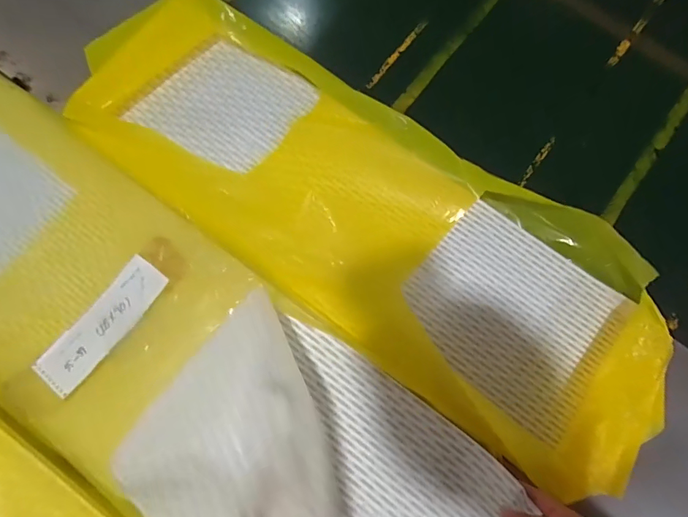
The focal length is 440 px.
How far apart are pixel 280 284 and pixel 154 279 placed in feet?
0.51

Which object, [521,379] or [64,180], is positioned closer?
[521,379]

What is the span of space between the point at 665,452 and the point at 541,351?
23.9 cm

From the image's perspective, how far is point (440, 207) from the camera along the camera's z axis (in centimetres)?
58.6

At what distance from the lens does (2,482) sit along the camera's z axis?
1.634 ft

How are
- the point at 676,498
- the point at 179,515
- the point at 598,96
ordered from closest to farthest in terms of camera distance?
the point at 179,515
the point at 676,498
the point at 598,96

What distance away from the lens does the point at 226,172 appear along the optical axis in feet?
2.00

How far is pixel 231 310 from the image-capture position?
1.754 feet

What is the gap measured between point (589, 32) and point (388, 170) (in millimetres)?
439

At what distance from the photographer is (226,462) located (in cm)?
50.6

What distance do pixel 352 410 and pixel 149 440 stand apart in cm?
23.2

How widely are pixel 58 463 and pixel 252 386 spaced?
0.22m

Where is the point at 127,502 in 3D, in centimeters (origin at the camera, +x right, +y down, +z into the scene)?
(-23.2, 26.5, 48.6)

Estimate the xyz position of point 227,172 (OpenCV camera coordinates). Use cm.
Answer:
(-15.6, -11.7, 61.0)

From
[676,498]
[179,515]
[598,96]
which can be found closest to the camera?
[179,515]

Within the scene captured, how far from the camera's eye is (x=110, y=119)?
0.64 metres

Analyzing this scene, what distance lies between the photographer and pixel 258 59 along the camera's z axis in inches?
26.02

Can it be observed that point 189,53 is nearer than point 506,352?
No

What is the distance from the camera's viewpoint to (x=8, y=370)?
1.793 feet

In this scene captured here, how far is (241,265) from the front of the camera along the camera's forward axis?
0.55 m

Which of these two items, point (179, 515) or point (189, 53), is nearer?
point (179, 515)

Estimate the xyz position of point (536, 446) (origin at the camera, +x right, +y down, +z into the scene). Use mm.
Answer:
(213, 207, 461)

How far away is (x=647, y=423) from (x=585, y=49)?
0.58 meters
